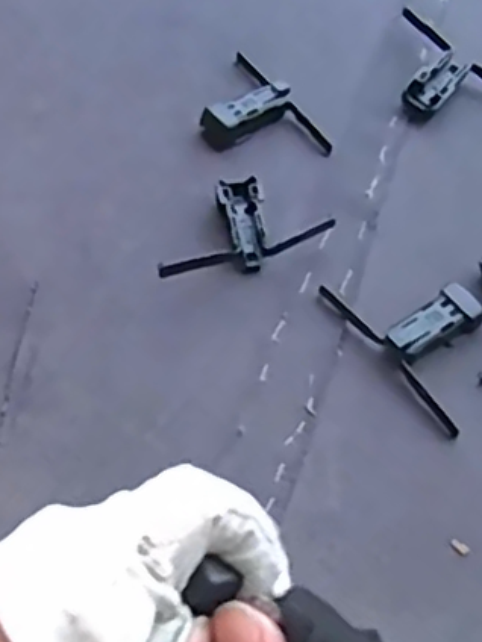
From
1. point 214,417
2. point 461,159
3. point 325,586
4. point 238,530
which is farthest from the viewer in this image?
point 461,159

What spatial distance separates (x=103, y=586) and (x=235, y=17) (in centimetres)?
37.9

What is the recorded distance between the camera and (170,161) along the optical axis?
1.441 ft

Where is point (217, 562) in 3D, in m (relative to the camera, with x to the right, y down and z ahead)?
(-0.006, 0.066, 0.242)

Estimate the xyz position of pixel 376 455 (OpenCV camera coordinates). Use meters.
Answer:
(0.054, 0.053, 0.353)

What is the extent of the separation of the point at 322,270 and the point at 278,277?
0.069 feet

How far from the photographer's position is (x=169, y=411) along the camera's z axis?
0.359 m

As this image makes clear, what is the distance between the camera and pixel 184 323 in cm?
38.5

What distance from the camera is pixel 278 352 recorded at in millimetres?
378

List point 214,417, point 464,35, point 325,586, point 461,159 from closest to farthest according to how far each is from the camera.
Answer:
1. point 325,586
2. point 214,417
3. point 461,159
4. point 464,35

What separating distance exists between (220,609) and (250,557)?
1.7 cm

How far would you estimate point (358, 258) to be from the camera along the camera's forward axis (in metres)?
0.408

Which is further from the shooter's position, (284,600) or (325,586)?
(325,586)

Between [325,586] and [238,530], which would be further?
[325,586]

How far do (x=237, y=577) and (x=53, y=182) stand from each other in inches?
9.67

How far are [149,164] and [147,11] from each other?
124 mm

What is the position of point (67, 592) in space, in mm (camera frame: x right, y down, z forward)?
(-42, 66, 217)

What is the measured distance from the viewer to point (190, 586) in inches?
9.39

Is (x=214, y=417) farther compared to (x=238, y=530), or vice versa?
(x=214, y=417)

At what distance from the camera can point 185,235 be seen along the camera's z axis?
413 millimetres

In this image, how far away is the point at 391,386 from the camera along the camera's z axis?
370 millimetres

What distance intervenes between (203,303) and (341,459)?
9.3cm

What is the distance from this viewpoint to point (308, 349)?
0.379m
